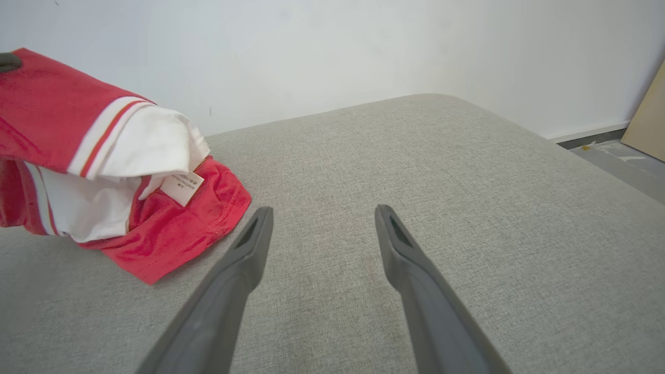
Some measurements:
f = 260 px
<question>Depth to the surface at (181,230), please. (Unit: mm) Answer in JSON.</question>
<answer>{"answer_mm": 202}</answer>
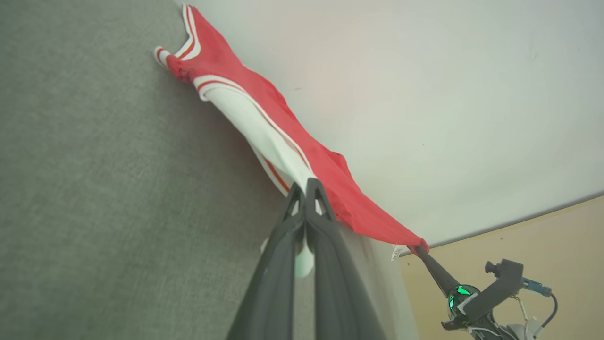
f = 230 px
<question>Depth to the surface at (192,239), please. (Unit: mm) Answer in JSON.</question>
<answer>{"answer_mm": 153}</answer>
